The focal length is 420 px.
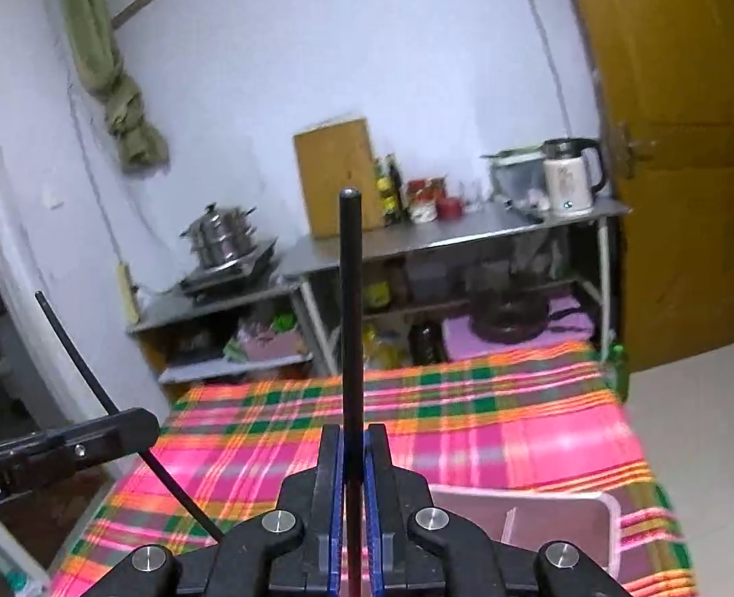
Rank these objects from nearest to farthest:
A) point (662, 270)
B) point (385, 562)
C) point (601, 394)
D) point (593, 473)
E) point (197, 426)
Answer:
point (385, 562) → point (593, 473) → point (601, 394) → point (197, 426) → point (662, 270)

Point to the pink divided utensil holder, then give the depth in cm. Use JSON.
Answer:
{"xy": [556, 519], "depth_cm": 23.6}

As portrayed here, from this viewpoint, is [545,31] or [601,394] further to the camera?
[545,31]

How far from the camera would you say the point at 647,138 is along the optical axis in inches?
44.03

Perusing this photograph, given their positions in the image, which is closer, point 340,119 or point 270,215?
point 340,119

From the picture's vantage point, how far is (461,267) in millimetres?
1618

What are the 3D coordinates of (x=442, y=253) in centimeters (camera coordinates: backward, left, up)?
(-160.6, -29.1, 17.7)

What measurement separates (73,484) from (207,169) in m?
1.689

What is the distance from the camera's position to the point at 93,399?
1251mm

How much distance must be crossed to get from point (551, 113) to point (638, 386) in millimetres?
1129

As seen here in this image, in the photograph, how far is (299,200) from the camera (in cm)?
169.7

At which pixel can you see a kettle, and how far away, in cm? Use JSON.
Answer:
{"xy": [570, 178], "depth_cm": 113.0}

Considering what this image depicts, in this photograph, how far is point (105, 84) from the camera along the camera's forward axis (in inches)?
52.94

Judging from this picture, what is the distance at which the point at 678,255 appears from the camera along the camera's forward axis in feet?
4.118

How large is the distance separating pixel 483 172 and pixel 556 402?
1.260 m

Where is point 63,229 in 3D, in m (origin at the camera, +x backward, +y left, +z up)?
(-1.178, 1.052, 0.266)

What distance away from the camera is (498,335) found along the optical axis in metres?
1.373

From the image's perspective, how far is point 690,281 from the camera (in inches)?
50.71

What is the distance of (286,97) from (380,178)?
1.679 ft
